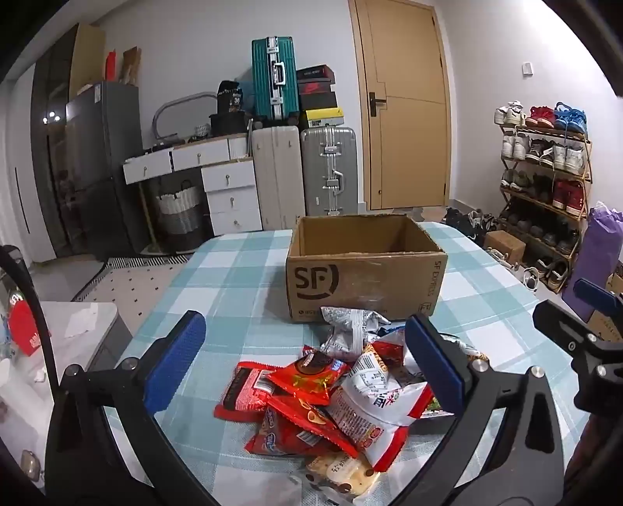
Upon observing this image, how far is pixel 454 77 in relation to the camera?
1.904m

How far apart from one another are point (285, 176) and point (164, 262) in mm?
1214

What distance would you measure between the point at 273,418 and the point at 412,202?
2.725 m

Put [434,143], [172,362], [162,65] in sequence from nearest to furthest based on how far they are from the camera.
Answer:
[172,362]
[162,65]
[434,143]

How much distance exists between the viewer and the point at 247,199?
1.747m

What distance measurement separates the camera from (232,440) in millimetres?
185

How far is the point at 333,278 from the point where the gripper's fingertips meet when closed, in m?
0.192

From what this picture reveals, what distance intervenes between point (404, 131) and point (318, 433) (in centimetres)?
267.9

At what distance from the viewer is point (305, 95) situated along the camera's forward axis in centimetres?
160.6

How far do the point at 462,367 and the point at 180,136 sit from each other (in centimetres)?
254.6

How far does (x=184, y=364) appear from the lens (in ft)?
0.258

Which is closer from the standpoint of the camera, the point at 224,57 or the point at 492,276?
the point at 492,276

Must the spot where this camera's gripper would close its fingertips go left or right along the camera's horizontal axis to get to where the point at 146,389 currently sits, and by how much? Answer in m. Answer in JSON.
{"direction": "left", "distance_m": 0.049}

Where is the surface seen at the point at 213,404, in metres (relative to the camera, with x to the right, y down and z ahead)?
(-0.113, 0.194, 0.228)

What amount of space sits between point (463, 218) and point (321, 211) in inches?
52.20

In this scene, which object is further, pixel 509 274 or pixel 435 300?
pixel 509 274

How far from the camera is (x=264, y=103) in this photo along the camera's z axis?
5.050ft

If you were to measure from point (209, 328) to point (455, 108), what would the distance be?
3.123 metres

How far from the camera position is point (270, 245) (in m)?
0.640

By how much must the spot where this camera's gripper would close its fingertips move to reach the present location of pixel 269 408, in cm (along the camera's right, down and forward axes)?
(-3.6, 12.8, 6.6)

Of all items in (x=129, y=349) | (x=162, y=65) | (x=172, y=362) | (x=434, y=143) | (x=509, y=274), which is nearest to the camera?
(x=172, y=362)

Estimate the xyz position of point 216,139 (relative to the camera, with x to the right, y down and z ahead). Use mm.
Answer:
(-656, -766, 1543)

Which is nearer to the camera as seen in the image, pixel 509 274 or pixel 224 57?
pixel 509 274

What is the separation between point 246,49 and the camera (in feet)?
5.543

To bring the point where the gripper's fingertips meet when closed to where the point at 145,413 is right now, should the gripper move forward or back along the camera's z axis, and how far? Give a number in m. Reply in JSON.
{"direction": "back", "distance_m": 0.086}

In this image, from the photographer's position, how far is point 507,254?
3.811 feet

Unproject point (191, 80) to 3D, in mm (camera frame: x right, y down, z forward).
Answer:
(-1129, -1622, 1748)
